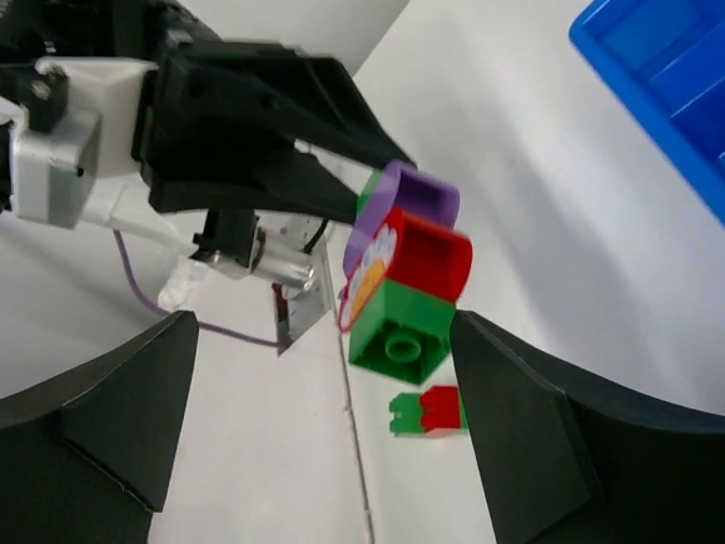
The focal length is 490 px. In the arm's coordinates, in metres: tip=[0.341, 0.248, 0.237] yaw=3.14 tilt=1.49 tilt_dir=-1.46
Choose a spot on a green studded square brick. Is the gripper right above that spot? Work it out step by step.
Green studded square brick: at (401, 331)
Spot straight below the gripper: (681, 428)
Gap right in the image ≈ -0.012 m
Gap up in the image ≈ 0.013 m
Image right, in the arm's axes = (cos(yaw), sin(yaw)) = (cos(3.14), sin(3.14)) = (-1.000, 0.002)
Image up, in the arm's axes = (-sin(yaw), cos(yaw)) = (-0.002, -1.000)
Move = gap right * image right + gap up * image up = -0.012 * (-1.000, 0.002) + 0.013 * (-0.002, -1.000) = (0.012, -0.013) m
Target = tip + move = (0.341, 0.248) + (0.012, -0.013) = (0.353, 0.235) m
Distance to move = sqrt(0.012^2 + (-0.013)^2) = 0.018 m
Lined up (within 0.02 m)? 0.018 < 0.02, so yes
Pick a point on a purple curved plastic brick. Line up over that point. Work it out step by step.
Purple curved plastic brick: at (403, 187)
Spot straight below the gripper: (681, 428)
Gap right in the image ≈ -0.009 m
Gap up in the image ≈ 0.084 m
Image right, in the arm's axes = (cos(yaw), sin(yaw)) = (cos(3.14), sin(3.14)) = (-1.000, 0.002)
Image up, in the arm's axes = (-sin(yaw), cos(yaw)) = (-0.002, -1.000)
Move = gap right * image right + gap up * image up = -0.009 * (-1.000, 0.002) + 0.084 * (-0.002, -1.000) = (0.009, -0.084) m
Target = tip + move = (0.341, 0.248) + (0.009, -0.084) = (0.350, 0.164) m
Distance to move = sqrt(0.009^2 + (-0.084)^2) = 0.084 m
Lined up before moving (within 0.02 m)? 0.084 >= 0.02, so no
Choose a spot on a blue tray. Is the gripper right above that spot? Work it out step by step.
Blue tray: at (651, 33)
Spot straight below the gripper: (681, 428)
Gap right in the image ≈ 0.086 m, ignoring height (the point only appears left of the landing spot because of the viewpoint)
Gap up in the image ≈ 0.224 m
Image right, in the arm's axes = (cos(yaw), sin(yaw)) = (cos(3.14), sin(3.14)) = (-1.000, 0.002)
Image up, in the arm's axes = (-sin(yaw), cos(yaw)) = (-0.002, -1.000)
Move = gap right * image right + gap up * image up = 0.086 * (-1.000, 0.002) + 0.224 * (-0.002, -1.000) = (-0.086, -0.224) m
Target = tip + move = (0.341, 0.248) + (-0.086, -0.224) = (0.255, 0.024) m
Distance to move = sqrt((-0.086)^2 + (-0.224)^2) = 0.240 m
Lined up (within 0.02 m)? 0.240 >= 0.02, so no
